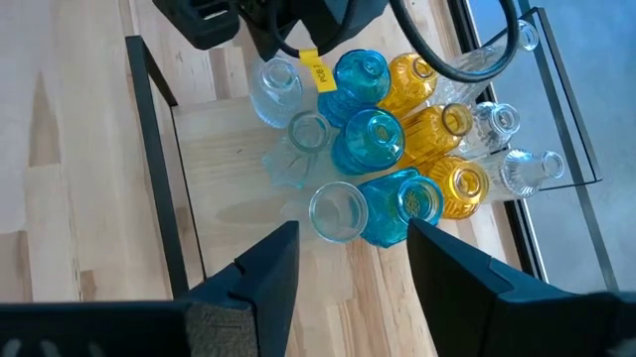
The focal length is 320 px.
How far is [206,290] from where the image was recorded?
0.06 meters

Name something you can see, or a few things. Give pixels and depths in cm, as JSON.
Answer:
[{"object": "board", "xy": [224, 218], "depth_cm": 36.0}, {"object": "shelf", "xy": [220, 170], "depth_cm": 36.8}]

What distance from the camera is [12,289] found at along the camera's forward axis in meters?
0.34

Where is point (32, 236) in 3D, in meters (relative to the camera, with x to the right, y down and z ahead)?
(-0.318, 0.063, 0.349)

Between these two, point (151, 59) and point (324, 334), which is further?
point (324, 334)

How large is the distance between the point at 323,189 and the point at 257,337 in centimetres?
18.6

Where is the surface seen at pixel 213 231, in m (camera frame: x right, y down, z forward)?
(-0.122, 0.058, 0.355)

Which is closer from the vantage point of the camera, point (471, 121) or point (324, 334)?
point (471, 121)

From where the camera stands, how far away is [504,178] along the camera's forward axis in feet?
1.18

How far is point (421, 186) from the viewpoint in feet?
0.94

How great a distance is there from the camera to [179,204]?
38.3 cm

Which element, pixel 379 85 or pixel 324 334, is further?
pixel 324 334

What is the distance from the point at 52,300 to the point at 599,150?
7.560ft

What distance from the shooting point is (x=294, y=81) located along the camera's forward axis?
12.74 inches

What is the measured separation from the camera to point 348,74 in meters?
0.33

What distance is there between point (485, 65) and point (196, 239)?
15.26 inches

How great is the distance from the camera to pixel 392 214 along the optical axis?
0.29 metres

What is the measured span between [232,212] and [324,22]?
23.1cm
